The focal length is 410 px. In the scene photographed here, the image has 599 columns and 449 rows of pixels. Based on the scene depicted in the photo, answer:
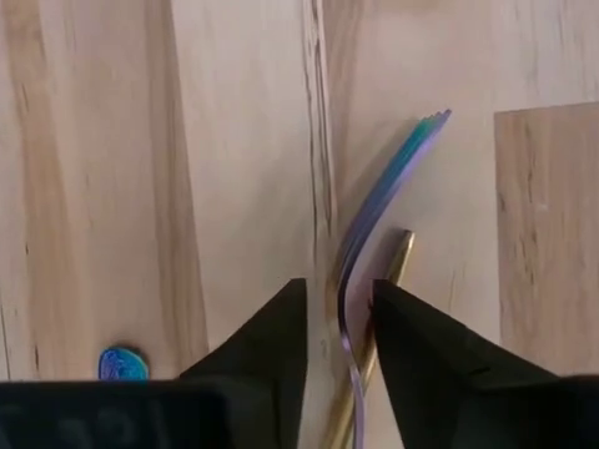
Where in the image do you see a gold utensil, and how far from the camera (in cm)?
(402, 256), 11.1 cm

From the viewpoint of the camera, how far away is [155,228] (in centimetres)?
12.6

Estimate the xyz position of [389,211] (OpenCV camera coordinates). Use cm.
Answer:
(2.5, -0.4, 11.3)

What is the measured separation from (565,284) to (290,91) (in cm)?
9.2

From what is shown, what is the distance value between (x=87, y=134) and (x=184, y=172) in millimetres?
34

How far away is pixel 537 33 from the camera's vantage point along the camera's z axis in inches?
3.96

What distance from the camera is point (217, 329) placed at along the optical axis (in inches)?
4.97

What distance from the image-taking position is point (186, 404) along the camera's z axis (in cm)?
3.5

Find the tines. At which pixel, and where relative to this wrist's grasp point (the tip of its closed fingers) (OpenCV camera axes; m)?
(432,121), offset (0.023, -0.046, -0.002)

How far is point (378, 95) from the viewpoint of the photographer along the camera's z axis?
11.0cm

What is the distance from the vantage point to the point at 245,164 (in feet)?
0.389

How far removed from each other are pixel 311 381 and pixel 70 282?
0.278 feet

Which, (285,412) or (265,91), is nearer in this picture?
(285,412)

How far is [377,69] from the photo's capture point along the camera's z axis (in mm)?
109

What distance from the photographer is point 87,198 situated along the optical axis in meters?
0.129

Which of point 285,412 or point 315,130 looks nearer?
point 285,412

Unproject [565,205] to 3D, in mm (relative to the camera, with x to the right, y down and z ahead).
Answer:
(70, -5, 104)

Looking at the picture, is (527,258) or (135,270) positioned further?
(135,270)

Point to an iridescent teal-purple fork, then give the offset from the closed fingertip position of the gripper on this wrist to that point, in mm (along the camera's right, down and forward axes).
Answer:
(381, 187), offset (10, -28, 2)

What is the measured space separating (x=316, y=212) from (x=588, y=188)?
0.072 m
